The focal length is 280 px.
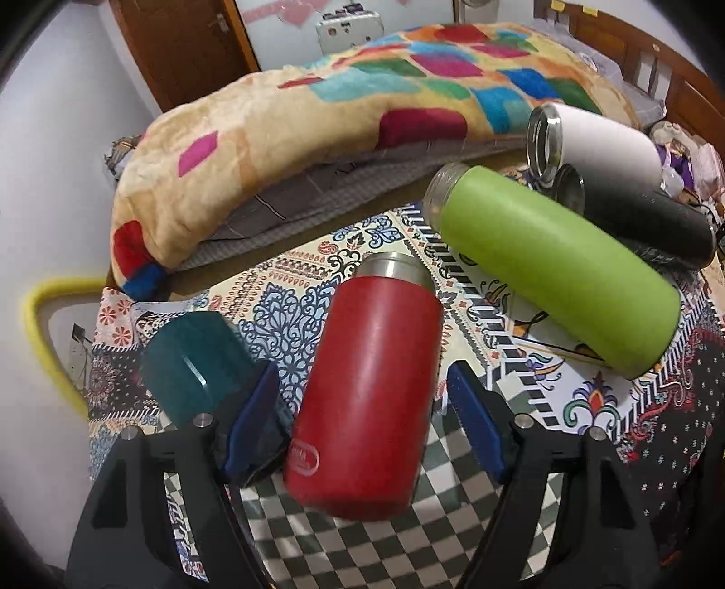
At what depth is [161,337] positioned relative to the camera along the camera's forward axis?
11.8 centimetres

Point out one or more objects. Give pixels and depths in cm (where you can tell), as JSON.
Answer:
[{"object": "patterned table cloth", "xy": [317, 544]}, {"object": "red cup", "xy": [367, 390], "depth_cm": 10.4}, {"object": "teal cup", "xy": [195, 363], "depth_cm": 11.6}]

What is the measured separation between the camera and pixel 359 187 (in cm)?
48.7

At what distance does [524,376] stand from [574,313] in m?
0.05

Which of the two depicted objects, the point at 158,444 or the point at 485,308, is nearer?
the point at 158,444

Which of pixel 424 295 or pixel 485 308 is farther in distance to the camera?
pixel 485 308

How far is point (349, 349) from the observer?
0.11 m

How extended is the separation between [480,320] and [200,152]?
0.46 metres

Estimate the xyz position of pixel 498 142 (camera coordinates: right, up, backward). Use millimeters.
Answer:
(258, 284, -432)

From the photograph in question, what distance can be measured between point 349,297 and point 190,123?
0.58 metres

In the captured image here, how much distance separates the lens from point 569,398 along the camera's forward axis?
0.12 m

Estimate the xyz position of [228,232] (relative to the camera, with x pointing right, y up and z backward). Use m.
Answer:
(-0.226, 0.100, -0.422)

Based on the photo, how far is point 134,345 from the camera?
35.0cm

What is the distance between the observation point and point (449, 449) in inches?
5.13

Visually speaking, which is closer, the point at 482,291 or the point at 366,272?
the point at 366,272

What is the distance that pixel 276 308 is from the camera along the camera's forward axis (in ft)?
0.66

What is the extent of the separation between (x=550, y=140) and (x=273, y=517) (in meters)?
0.33

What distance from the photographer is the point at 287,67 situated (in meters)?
0.68
